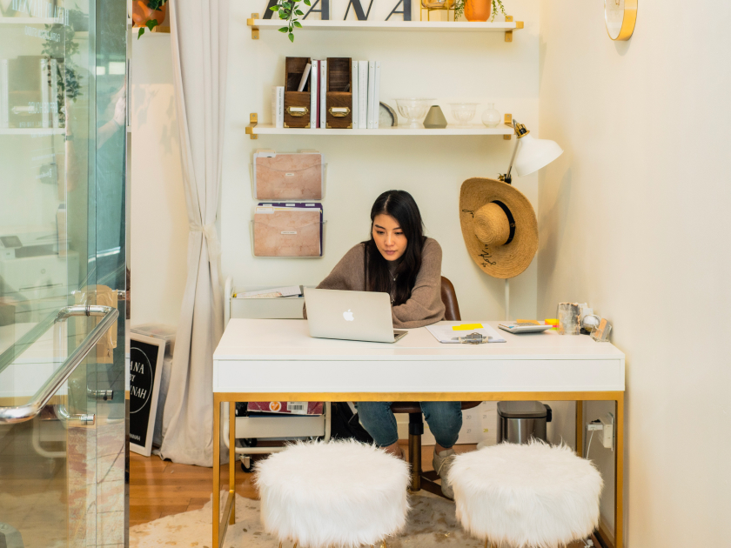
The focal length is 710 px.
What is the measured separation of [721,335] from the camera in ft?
5.54

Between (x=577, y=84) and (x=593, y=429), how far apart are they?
1286mm

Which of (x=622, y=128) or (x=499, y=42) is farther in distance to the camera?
(x=499, y=42)

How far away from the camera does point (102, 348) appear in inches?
61.4

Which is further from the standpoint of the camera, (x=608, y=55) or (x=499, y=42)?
(x=499, y=42)

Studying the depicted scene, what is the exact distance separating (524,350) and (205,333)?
1.46 metres

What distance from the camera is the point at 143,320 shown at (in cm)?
339

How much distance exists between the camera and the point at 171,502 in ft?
8.45

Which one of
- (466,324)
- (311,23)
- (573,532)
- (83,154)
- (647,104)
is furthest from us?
(311,23)

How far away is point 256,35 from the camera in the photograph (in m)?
3.10

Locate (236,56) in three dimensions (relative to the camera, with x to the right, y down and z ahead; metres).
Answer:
(-0.58, -0.98, 3.16)

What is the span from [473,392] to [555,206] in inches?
44.9

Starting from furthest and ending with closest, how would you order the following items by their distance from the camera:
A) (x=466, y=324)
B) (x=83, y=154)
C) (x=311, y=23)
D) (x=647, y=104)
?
(x=311, y=23)
(x=466, y=324)
(x=647, y=104)
(x=83, y=154)

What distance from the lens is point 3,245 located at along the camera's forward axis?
38.0 inches

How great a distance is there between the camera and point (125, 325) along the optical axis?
1705 mm

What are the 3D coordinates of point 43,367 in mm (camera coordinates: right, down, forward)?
(-521, 152, 1127)

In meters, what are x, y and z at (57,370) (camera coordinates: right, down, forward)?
(-0.52, 0.16, 1.18)

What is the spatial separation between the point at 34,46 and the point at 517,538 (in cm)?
146

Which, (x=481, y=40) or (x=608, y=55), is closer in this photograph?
(x=608, y=55)

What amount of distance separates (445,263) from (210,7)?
1.55m

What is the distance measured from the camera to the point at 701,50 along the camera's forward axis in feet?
5.85

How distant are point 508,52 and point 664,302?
1685 mm

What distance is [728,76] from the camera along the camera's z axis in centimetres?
167
